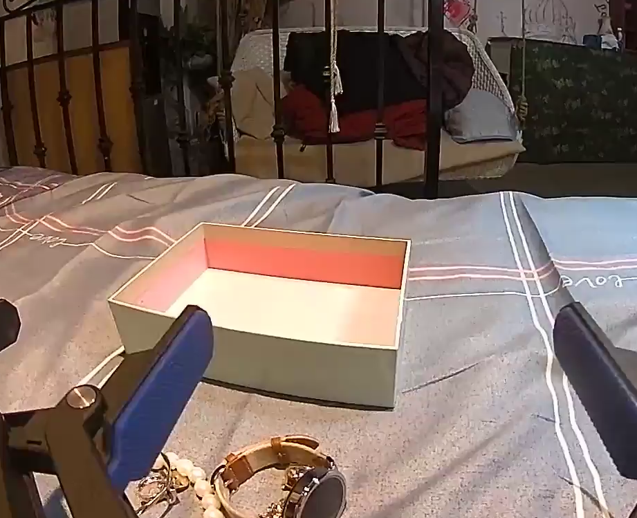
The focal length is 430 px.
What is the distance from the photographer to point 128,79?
34.26 inches

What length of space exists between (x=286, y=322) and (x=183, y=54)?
2164 millimetres

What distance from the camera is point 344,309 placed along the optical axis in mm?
355

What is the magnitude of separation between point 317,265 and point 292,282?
28 mm

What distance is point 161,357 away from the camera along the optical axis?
0.280 ft

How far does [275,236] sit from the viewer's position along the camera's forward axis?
38.7 cm

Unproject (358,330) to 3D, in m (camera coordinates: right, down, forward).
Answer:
(0.030, 0.056, 0.331)

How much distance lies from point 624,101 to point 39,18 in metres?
3.043

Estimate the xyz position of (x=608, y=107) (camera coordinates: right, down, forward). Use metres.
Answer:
(1.743, -0.862, 2.009)

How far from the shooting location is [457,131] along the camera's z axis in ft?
4.654

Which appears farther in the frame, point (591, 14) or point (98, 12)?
point (591, 14)

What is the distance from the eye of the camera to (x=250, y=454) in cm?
20.4

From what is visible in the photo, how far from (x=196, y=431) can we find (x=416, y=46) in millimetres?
1738

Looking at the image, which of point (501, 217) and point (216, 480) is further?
point (501, 217)

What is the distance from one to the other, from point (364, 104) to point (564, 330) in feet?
4.999

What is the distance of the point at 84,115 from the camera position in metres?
0.906

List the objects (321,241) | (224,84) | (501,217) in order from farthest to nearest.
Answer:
1. (224,84)
2. (501,217)
3. (321,241)

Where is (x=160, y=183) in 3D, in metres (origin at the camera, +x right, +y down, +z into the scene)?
(-0.240, -0.105, 0.606)

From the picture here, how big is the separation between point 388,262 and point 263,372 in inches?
6.27

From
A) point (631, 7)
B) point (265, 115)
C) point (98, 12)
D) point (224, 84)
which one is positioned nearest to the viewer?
point (98, 12)

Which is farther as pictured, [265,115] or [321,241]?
[265,115]

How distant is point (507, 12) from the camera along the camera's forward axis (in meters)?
2.170

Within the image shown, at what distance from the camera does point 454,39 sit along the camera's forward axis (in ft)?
5.319
